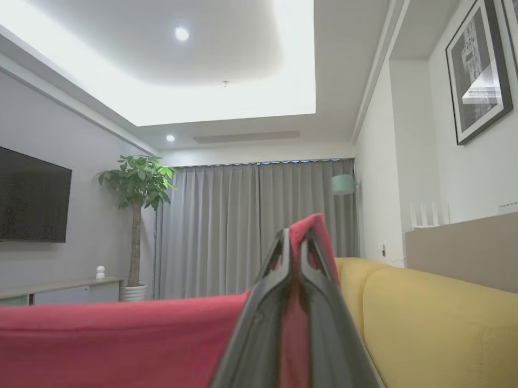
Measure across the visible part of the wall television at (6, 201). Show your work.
Physical size ≈ 69.8 cm
Edges: (4, 241), (9, 149)
Size in pixels = √((9 - 4)² + (241 - 149)²) = 92 px
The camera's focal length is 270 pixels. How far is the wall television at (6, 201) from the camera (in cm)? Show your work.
Distance = focal length · physical size / size in pixels = 270 · 69.8 / 92 = 204.8 cm
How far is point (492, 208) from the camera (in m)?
1.22
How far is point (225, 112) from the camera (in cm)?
307.2
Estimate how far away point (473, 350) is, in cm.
47.2
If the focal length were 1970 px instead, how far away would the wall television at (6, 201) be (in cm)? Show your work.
Distance = focal length · physical size / size in pixels = 1970 · 69.8 / 92 = 1494.6 cm
